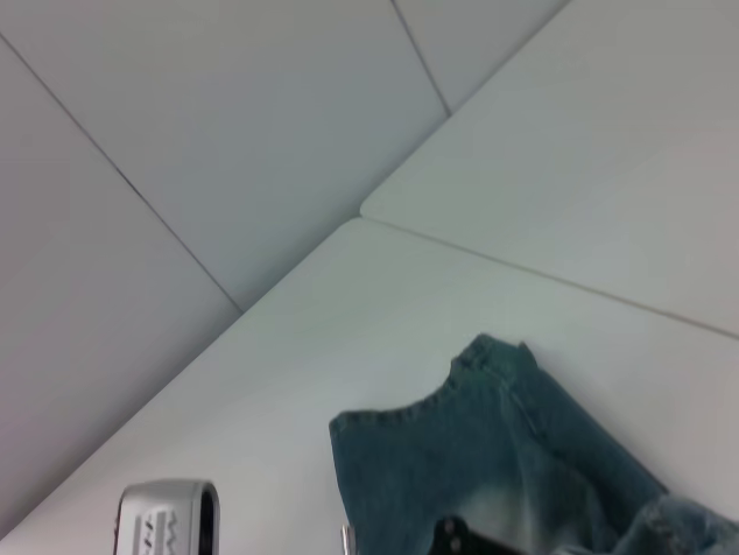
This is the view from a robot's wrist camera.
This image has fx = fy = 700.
Estimate the true distance between the shorts at (x=462, y=454) and the spot at pixel (x=330, y=234). Don't use digits. Answer: forty-five centimetres
Seen from the camera, which is farther off, the spot at pixel (x=198, y=349) or the shorts at (x=462, y=454)? Answer: the spot at pixel (x=198, y=349)
Which of the two, the spot at pixel (x=398, y=359) or the spot at pixel (x=360, y=88), is further from the camera? Answer: the spot at pixel (x=360, y=88)
What's the camera depth reading for the spot at pixel (x=330, y=234)? Don't use digits. Answer: ninety-three centimetres
